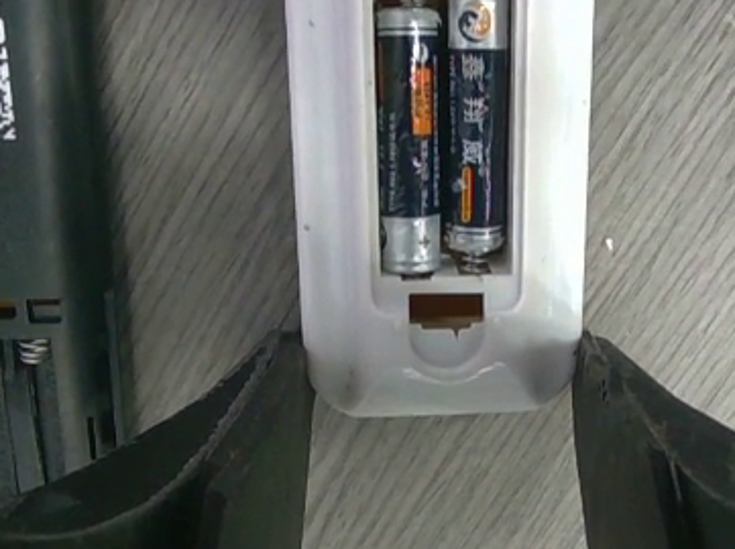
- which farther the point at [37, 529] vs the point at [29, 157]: The point at [29, 157]
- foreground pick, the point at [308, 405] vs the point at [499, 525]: The point at [308, 405]
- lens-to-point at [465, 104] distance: 0.12 m
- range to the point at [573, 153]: 0.13 m
